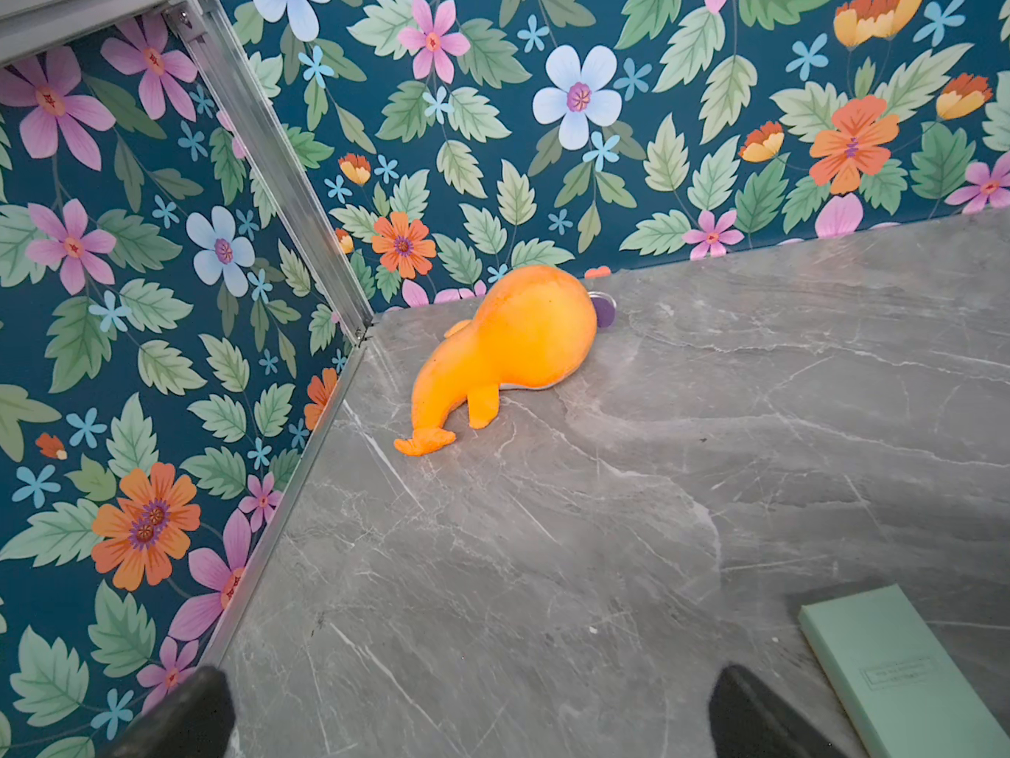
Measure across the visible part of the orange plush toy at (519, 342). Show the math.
Real size ≈ 22.7 cm
Edges: (404, 454), (581, 283)
Size in the image = sqrt((581 - 404)^2 + (454 - 283)^2) = 246 px
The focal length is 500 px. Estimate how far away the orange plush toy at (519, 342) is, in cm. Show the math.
Depth = focal length * real size / size in the image = 500 * 22.7 / 246 = 46.1 cm
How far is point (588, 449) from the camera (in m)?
0.434
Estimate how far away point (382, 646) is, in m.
0.372
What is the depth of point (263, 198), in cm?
60.9
